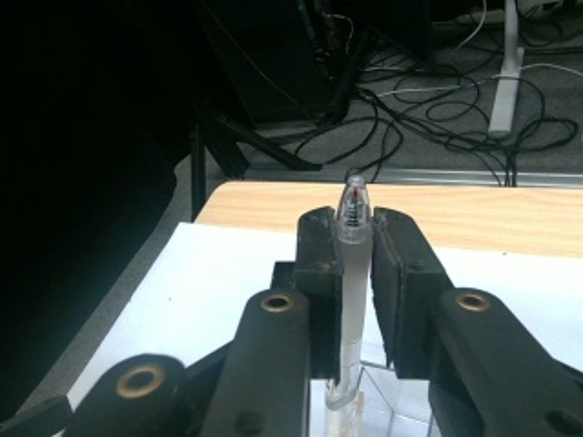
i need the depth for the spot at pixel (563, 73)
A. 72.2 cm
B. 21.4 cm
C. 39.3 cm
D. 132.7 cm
D

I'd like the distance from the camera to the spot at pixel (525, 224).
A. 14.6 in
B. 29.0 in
A

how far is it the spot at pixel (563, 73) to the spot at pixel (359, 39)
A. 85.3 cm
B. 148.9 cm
A

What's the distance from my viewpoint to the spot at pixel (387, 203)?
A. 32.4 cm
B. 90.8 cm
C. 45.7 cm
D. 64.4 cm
C

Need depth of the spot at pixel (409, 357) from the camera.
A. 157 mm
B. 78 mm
B

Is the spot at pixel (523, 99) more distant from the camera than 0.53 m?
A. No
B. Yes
B

